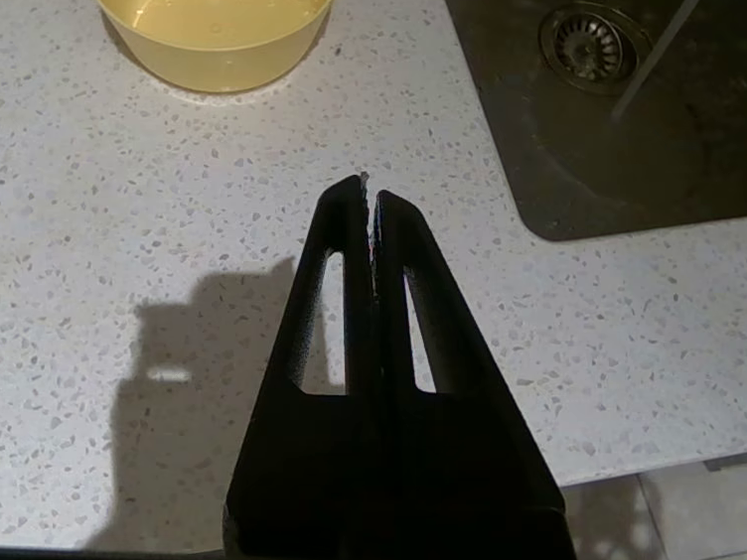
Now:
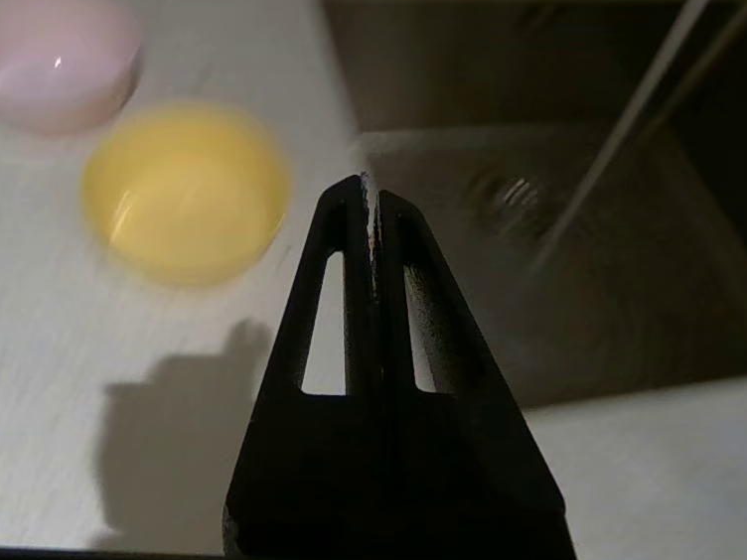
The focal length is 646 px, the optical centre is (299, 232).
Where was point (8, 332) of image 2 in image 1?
[9, 141]
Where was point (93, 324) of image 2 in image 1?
[110, 131]
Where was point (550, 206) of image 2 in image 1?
[638, 43]
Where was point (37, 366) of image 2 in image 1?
[44, 179]
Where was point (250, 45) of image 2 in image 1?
out of view
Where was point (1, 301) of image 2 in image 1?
out of view
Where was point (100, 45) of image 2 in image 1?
out of view
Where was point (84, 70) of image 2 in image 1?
out of view
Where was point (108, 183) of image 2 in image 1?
out of view
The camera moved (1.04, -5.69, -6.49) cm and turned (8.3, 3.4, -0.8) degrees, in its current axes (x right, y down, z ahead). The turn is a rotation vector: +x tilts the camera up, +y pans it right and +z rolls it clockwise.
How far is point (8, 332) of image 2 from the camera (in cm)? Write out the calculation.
Same point in image 1: (9, 141)
Lens distortion: small
With the camera's turn undone = (9, 141) rotated by (-8.3, -3.4, 0.8) degrees = (-34, 230)
Parallax in y = 230 - 332 = -102 px
Pixels from centre = 230 - 232 = -2 px
Depth = (focal length · move down - pixels from centre · move ahead) / parallax = (646 · (-5.69) - (-2) · (-6.49)) / (-102) = (-3675.74 - 12.98) / (-102) = -3688.72 / (-102) = 36.2 cm
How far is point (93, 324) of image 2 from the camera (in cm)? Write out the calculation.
Same point in image 1: (110, 131)
Lens distortion: small
With the camera's turn undone = (110, 131) rotated by (-8.3, -3.4, 0.8) degrees = (71, 221)
Parallax in y = 221 - 324 = -103 px
Pixels from centre = 221 - 232 = -11 px
Depth = (focal length · move down - pixels from centre · move ahead) / parallax = (646 · (-5.69) - (-11) · (-6.49)) / (-103) = (-3675.74 - 71.39) / (-103) = -3747.13 / (-103) = 36.4 cm
